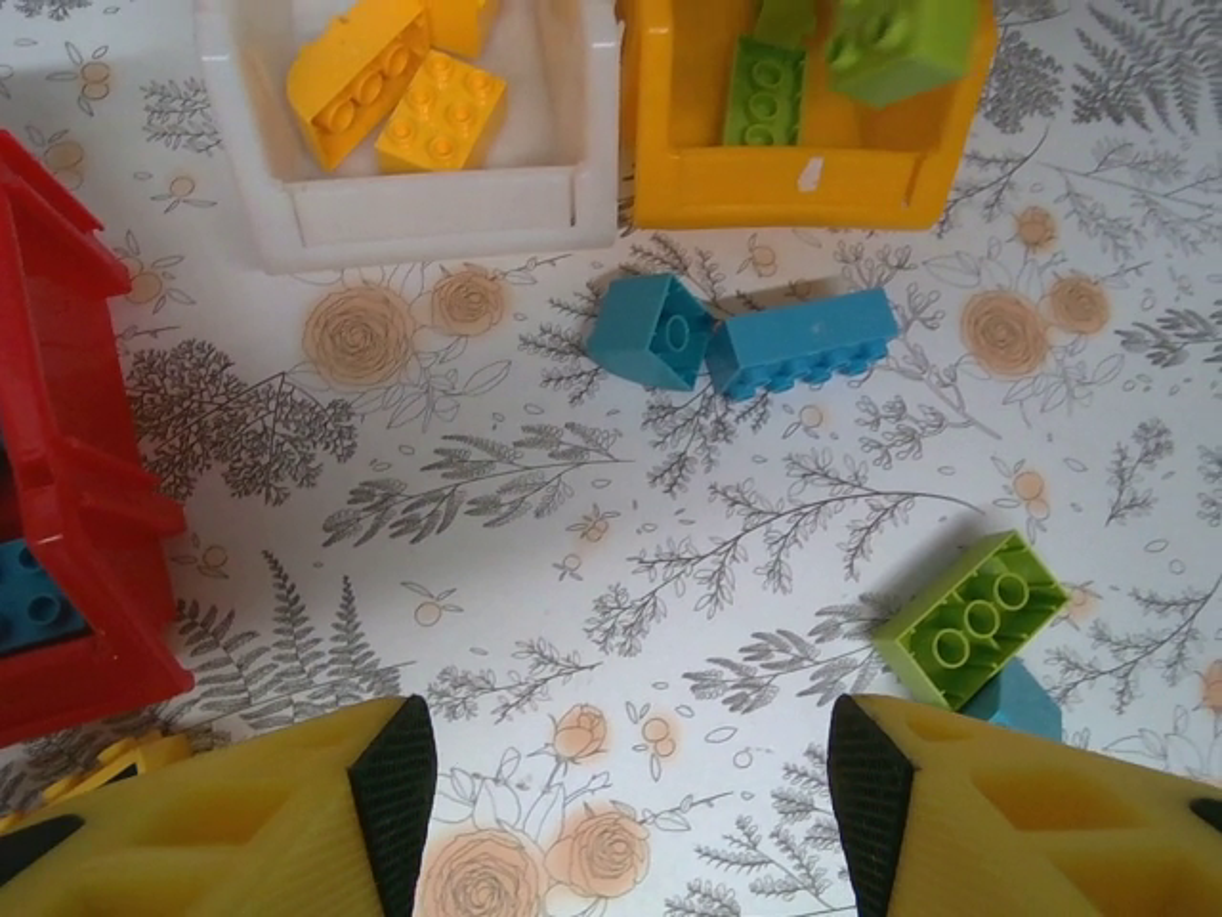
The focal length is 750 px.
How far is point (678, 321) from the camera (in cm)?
27.2
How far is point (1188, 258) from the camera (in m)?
0.334
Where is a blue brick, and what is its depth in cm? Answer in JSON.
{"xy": [31, 595], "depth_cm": 21.6}
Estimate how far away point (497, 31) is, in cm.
30.4
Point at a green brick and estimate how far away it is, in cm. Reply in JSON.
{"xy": [974, 618], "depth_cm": 26.3}
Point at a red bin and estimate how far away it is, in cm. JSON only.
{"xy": [75, 497], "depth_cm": 17.8}
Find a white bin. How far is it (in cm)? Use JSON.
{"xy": [400, 191], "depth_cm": 24.0}
